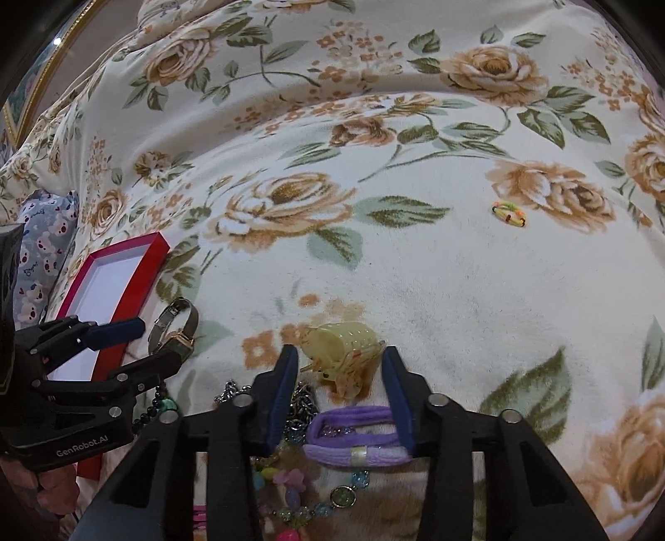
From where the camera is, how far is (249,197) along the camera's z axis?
26.0 cm

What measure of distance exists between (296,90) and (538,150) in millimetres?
372

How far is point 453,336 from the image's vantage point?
123mm

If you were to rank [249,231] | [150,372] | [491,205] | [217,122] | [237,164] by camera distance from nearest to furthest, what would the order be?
[150,372] → [491,205] → [249,231] → [237,164] → [217,122]

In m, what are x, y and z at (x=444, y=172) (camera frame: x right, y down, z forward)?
(0.100, -0.105, 0.209)

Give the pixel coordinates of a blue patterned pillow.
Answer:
(36, 249)

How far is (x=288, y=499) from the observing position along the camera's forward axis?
0.294 feet

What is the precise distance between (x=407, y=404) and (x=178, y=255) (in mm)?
274

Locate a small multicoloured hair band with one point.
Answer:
(509, 213)

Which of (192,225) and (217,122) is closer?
(192,225)

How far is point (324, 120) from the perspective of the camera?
32.6 cm

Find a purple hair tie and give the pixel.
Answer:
[353,435]

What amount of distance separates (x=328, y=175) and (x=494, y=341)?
0.695 ft

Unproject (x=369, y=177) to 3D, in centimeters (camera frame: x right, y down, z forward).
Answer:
(3.1, -10.1, 22.6)

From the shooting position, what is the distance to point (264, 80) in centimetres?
31.8

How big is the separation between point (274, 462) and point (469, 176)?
0.865 ft

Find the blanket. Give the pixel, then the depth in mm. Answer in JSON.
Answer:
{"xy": [437, 270], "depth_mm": 150}

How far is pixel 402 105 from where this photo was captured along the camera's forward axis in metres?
0.30

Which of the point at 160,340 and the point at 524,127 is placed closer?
the point at 160,340

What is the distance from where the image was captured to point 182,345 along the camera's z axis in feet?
0.53

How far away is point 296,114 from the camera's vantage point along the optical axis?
1.156ft
